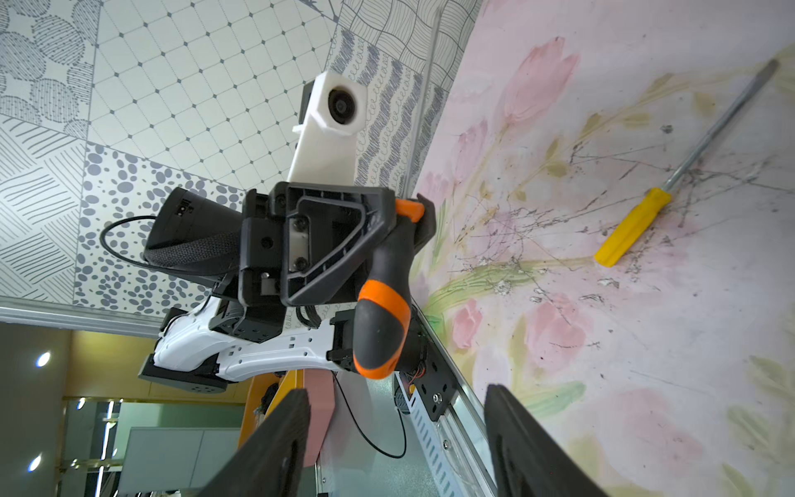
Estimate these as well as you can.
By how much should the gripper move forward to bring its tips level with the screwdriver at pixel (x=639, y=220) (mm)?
Approx. 148 mm.

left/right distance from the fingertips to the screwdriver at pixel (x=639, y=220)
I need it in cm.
Looks like 19.7 cm right.

